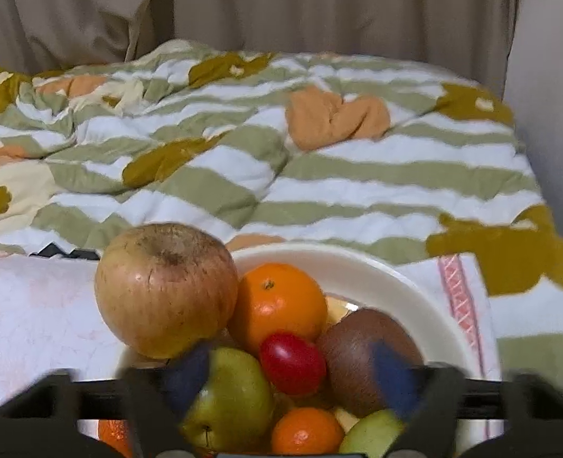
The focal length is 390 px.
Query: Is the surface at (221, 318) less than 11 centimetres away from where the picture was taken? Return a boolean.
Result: false
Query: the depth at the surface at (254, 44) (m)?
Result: 1.278 metres
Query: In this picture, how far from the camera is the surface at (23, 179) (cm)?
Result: 70.0 centimetres
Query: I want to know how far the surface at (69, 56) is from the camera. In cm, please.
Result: 119.9 centimetres
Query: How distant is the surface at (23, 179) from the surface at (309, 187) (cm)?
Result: 59.4 centimetres
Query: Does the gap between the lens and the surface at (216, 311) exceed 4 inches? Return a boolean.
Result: true
